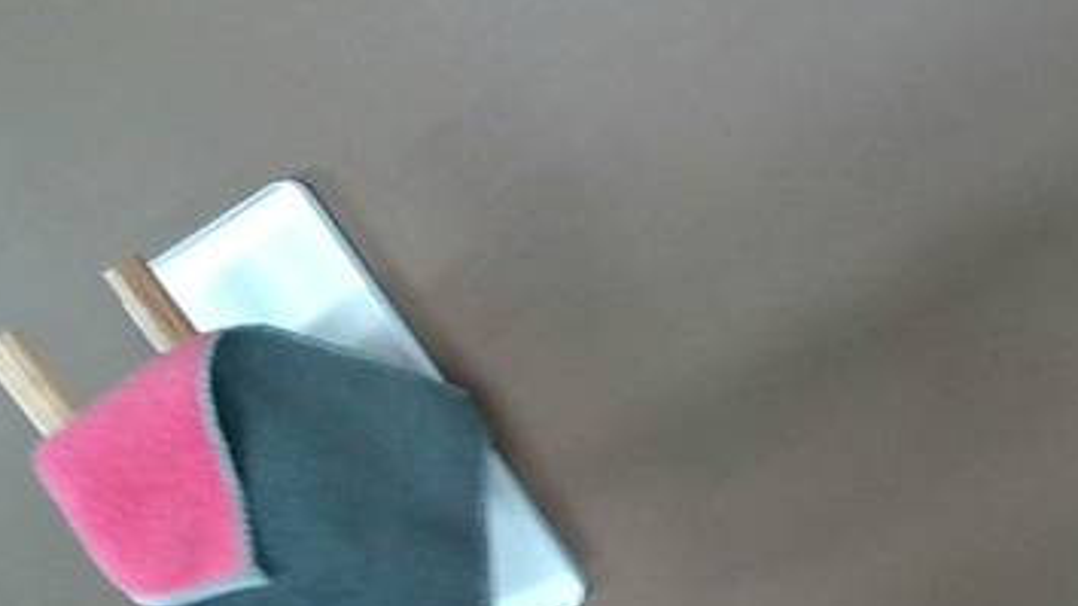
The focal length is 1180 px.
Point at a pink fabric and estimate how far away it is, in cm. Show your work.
Pixel: (135, 473)
Edge pixels: (118, 386), (167, 603)
Size in the image = √((167 - 118)² + (603 - 386)²) = 222 px
True size ≈ 8.0 cm
Depth = focal length × true size / size in the image = 1180 × 8.0 / 222 = 42.5 cm
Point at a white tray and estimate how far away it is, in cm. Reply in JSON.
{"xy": [275, 263], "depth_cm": 52.7}
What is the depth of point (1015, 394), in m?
0.521
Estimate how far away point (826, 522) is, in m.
0.549
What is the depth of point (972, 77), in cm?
48.0
